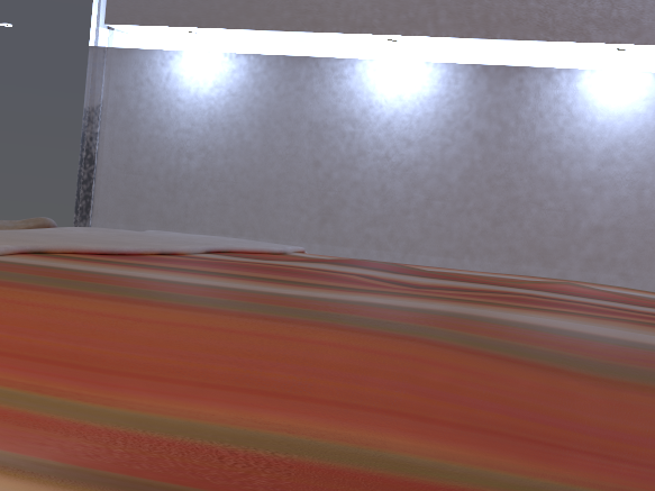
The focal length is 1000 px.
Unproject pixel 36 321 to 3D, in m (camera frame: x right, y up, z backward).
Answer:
(-0.37, -0.10, -1.32)

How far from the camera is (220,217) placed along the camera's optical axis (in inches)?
181

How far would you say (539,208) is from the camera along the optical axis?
4075 mm

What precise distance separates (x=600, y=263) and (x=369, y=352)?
9.87 ft

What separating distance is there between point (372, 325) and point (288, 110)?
11.0 ft

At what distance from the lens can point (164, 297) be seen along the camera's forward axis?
135 centimetres

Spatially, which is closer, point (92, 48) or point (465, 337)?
point (465, 337)

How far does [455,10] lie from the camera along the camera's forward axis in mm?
3985

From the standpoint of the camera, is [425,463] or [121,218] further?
[121,218]

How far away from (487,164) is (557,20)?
67 centimetres

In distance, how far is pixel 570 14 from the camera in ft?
12.5

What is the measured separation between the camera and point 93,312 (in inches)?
51.7

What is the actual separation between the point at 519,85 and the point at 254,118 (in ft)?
3.99

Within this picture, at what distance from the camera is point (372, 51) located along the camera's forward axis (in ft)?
14.3

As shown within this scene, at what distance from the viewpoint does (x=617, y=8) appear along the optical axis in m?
3.75

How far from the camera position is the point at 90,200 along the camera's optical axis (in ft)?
15.9

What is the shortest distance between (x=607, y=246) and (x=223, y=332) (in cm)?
302

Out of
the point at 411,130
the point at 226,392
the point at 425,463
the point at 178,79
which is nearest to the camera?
the point at 425,463

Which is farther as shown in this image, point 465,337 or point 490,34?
point 490,34

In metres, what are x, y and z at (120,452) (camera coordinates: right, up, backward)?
(-0.24, -0.24, -1.17)

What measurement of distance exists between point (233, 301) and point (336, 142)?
3124 mm

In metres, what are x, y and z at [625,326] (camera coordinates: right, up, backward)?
(0.42, -0.11, -1.38)

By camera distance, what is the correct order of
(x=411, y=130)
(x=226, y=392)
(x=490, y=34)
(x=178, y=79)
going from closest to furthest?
(x=226, y=392) < (x=490, y=34) < (x=411, y=130) < (x=178, y=79)
